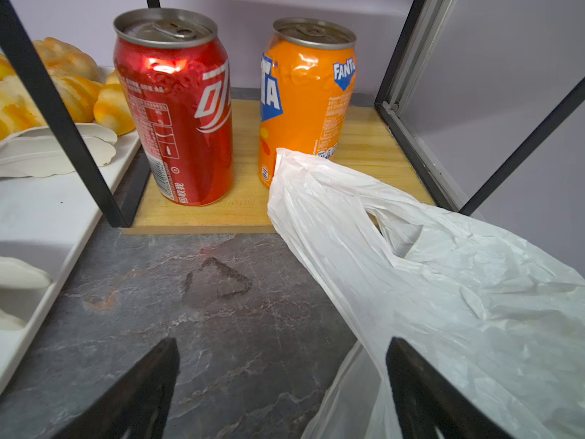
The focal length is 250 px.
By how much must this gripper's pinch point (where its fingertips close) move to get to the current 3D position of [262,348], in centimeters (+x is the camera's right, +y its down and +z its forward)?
(-1.4, 2.9, 6.3)

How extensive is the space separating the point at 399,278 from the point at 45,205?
0.288 m

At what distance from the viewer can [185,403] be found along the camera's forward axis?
13.7cm

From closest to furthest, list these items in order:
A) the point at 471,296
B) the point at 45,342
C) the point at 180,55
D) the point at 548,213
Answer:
the point at 180,55 → the point at 45,342 → the point at 471,296 → the point at 548,213

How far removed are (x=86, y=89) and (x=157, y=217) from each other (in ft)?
0.629

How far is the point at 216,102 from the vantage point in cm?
14.7

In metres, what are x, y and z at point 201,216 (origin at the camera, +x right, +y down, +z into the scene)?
(-0.075, -0.003, 0.200)

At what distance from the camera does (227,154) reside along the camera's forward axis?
0.185 metres

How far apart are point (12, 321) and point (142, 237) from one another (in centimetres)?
8.1

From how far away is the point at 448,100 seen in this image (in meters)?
0.358

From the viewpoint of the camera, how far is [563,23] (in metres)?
0.231

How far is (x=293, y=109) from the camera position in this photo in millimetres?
157

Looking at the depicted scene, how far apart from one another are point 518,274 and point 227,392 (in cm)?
21.1

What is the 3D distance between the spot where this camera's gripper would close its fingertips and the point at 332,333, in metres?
0.085

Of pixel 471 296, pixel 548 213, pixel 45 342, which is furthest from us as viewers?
pixel 548 213

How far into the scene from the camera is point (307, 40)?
0.137 meters

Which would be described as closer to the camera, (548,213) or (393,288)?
(393,288)

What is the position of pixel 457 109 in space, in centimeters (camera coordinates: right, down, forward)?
(22.6, -14.2, 34.5)

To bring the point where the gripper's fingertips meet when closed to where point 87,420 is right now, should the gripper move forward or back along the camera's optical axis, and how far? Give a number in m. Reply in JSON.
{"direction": "back", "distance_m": 0.045}

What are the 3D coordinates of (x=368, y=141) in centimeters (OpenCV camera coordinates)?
(9.0, -8.9, 29.9)

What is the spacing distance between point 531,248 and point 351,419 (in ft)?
0.553

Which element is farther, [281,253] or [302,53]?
[281,253]

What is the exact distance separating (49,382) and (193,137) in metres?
0.153

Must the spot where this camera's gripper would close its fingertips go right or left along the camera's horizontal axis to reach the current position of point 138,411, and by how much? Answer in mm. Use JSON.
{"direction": "left", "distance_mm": 33}

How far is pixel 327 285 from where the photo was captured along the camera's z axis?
0.154 meters

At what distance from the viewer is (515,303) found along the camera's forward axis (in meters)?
0.178
